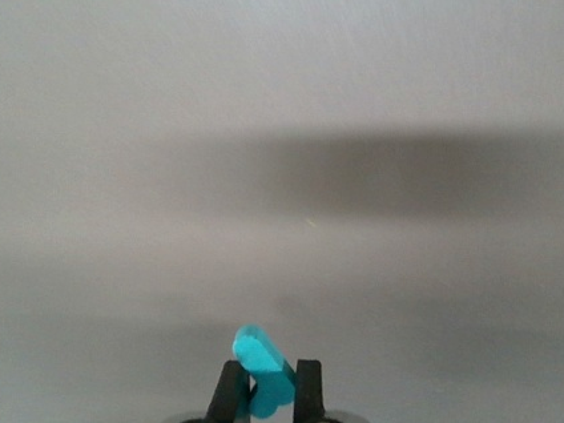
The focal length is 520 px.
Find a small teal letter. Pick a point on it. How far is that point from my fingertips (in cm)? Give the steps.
Where the fingertips would meet: pixel (271, 391), depth ≈ 16.4 cm
Small teal letter: pixel (260, 347), depth ≈ 14.5 cm
Ahead = object depth - fingertip depth = 14.5 - 16.4 = -1.9 cm
Right of the fingertips ≈ -0.2 cm
Down from the fingertips ≈ -1.9 cm
Distance = sqrt(ahead^2 + right^2 + down^2) = sqrt((-1.9)^2 + (-0.2)^2 + (-1.9)^2) = 2.7 cm
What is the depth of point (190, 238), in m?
0.195
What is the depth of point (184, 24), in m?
0.174
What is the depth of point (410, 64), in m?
0.169
